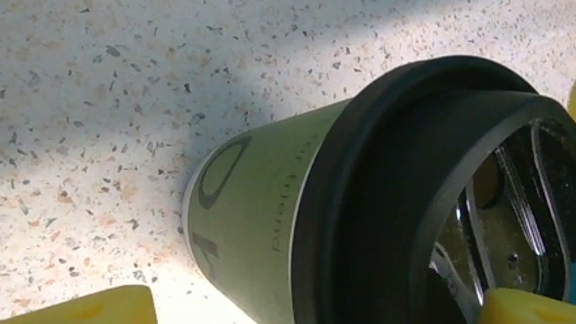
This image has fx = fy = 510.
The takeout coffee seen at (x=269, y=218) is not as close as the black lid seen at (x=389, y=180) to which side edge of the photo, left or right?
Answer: right
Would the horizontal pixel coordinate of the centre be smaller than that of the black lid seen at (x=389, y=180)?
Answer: yes
